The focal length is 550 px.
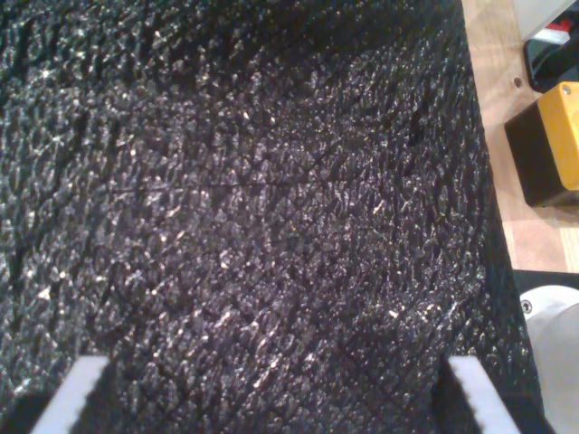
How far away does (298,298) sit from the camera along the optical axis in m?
0.228

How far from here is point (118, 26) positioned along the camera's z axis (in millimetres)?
248

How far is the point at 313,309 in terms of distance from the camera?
0.228m

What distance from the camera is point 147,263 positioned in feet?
0.697

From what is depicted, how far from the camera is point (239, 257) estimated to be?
0.225 metres

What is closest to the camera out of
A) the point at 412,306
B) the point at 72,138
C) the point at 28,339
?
the point at 28,339

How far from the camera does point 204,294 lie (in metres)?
0.215

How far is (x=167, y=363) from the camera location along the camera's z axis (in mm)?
203

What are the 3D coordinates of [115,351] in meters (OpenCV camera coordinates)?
(-0.063, 0.047, 0.199)

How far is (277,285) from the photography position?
0.227m

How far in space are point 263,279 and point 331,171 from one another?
64 millimetres

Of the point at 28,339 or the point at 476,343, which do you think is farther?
the point at 476,343

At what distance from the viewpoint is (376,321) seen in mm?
236

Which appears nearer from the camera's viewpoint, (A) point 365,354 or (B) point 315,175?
(A) point 365,354

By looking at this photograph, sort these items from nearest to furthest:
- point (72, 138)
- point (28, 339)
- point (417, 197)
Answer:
point (28, 339) < point (72, 138) < point (417, 197)

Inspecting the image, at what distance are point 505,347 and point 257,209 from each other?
5.08 inches

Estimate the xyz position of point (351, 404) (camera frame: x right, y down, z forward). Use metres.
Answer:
(0.024, 0.073, 0.220)

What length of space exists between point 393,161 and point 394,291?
0.066 m

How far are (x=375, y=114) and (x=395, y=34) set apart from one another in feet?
0.191

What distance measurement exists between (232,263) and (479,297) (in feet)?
0.386

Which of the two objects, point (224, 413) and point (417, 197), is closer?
point (224, 413)

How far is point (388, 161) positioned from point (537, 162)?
0.170 meters

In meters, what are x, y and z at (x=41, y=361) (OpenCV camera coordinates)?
(-0.086, 0.048, 0.191)
